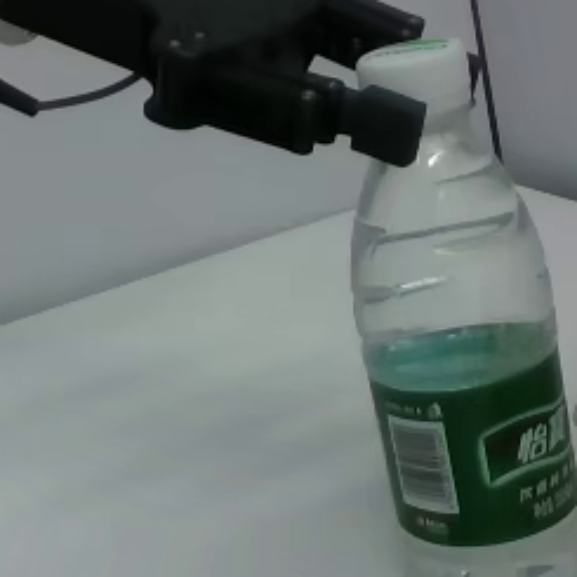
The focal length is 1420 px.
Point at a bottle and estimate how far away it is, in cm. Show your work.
Position in the image: (446, 250)
Endpoints: (364, 342), (555, 315)
Size in pixels = sqrt((555 - 364)^2 + (342 - 315)^2) = 193 px
True size ≈ 5.8 cm
Depth = focal length * true size / size in pixels = 1420 * 5.8 / 193 = 42.7 cm
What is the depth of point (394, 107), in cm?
40.1
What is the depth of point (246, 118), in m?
0.412
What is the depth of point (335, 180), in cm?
91.4
